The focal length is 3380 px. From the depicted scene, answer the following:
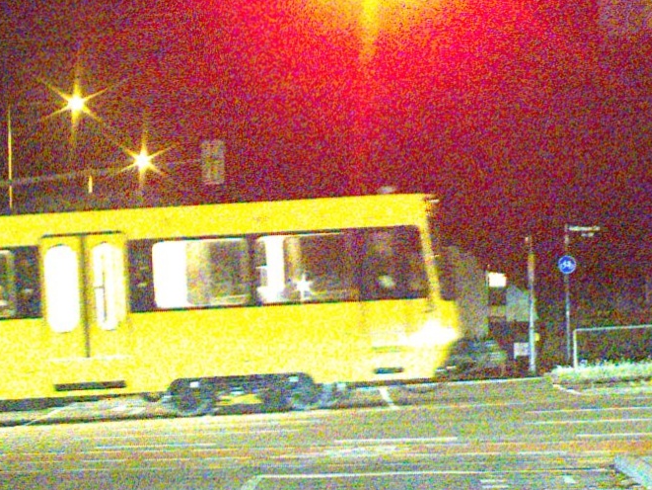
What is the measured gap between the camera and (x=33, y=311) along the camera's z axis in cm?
5580

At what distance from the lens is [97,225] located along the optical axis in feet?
183

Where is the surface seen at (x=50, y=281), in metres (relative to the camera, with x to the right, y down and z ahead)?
(-4.50, 0.59, 55.73)

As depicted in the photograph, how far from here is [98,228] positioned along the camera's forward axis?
55.7m

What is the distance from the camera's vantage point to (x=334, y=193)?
55174 mm

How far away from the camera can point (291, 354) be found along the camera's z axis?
55169 millimetres

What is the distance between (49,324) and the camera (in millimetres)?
55778

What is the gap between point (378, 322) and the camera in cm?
5500

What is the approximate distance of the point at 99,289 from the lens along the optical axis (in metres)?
55.6

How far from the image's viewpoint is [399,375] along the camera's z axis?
181ft
